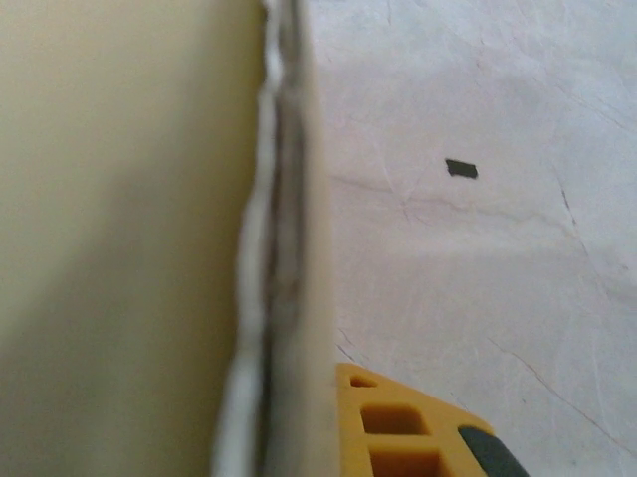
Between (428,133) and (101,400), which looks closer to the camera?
(101,400)

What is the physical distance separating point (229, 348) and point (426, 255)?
9.0 cm

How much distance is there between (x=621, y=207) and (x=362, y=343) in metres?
0.123

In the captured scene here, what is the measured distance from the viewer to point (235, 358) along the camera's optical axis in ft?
0.510

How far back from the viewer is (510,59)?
210 millimetres

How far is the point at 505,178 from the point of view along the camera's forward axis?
17.6cm

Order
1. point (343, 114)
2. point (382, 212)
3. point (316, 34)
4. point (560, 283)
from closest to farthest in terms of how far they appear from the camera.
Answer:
point (560, 283)
point (382, 212)
point (343, 114)
point (316, 34)

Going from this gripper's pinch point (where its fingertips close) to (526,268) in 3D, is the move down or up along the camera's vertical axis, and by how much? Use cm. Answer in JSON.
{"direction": "up", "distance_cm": 2.3}

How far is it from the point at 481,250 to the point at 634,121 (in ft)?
0.334

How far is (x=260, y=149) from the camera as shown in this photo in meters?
0.209

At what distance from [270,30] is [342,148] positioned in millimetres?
113

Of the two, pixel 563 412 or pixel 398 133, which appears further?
pixel 398 133

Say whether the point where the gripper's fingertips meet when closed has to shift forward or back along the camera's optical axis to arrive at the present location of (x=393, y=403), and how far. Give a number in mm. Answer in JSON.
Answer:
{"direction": "back", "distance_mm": 22}

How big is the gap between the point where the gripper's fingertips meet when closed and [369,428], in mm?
22

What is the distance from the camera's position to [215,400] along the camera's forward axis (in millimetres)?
147

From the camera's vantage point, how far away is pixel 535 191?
0.171 metres

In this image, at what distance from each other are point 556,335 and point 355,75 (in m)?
0.164

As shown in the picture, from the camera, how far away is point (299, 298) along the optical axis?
0.164 metres

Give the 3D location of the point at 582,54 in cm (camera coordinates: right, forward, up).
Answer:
(14.2, 20.5, 9.8)

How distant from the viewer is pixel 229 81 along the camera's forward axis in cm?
23.1

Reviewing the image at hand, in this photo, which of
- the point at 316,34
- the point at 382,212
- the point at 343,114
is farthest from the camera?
the point at 316,34

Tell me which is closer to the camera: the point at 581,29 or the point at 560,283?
the point at 560,283

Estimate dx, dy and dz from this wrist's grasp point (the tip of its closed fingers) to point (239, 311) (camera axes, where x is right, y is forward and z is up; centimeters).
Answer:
(-3.3, 7.3, 0.5)

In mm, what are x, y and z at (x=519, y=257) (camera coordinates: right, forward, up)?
(84, 158, -7)

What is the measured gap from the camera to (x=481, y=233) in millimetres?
166

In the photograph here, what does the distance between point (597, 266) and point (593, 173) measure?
46mm

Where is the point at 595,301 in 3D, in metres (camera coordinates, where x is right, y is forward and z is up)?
(0.106, 0.146, -0.023)
